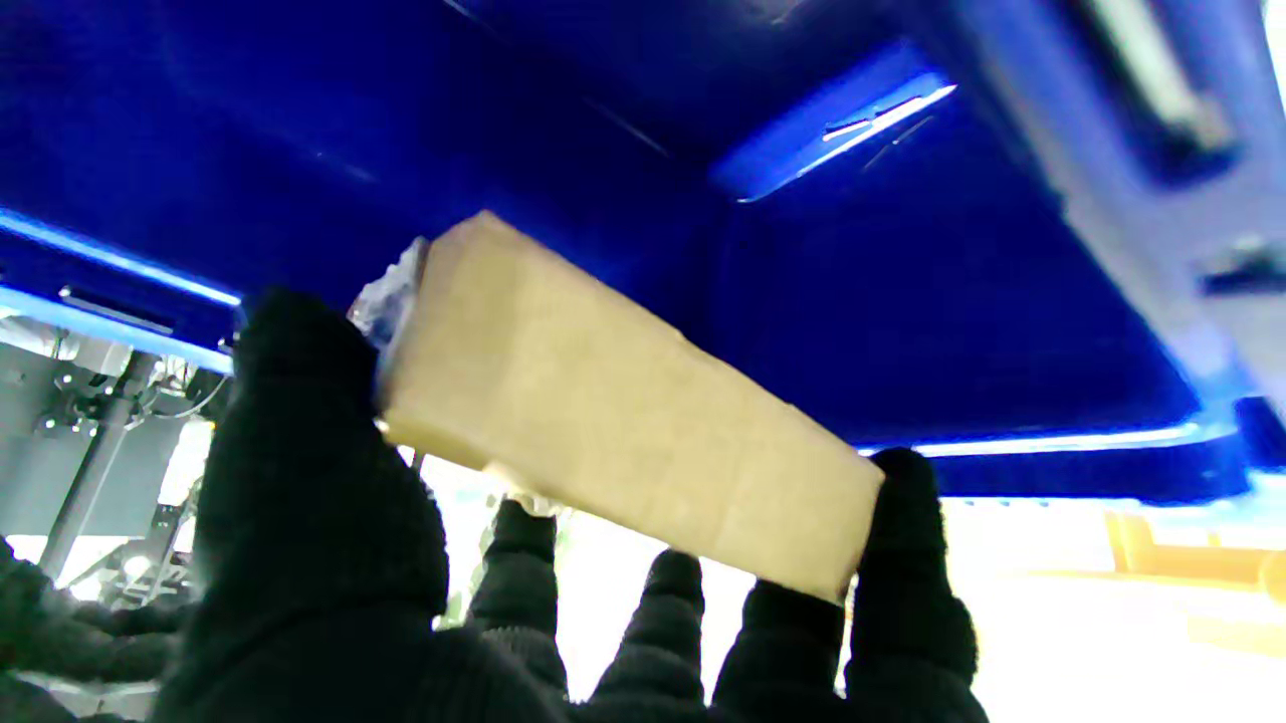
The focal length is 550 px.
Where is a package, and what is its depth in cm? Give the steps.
Pixel: (543, 380)
Edges: (591, 512), (662, 322)
Apparent size = √((662 - 591)² + (512 - 322)²) = 203 px
True size ≈ 3.0 cm
Depth = focal length × true size / apparent size = 550 × 3.0 / 203 = 8.1 cm
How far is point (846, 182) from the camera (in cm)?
22.1
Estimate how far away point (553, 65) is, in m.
0.213
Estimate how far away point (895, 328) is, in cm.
18.2
